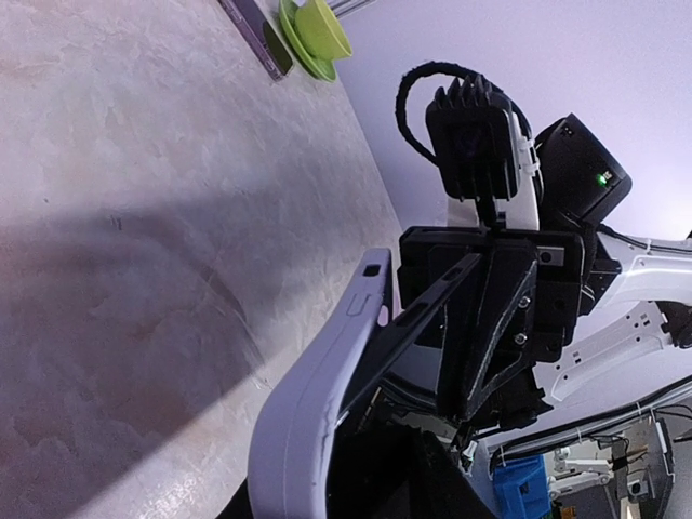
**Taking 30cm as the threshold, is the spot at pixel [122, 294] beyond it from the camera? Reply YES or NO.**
NO.

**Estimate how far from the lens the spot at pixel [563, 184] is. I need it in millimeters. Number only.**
216

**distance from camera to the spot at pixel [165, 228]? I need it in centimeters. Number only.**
17.3

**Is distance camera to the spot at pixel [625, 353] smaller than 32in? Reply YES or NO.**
YES.

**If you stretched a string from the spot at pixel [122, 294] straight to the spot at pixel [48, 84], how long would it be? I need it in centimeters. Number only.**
10.3

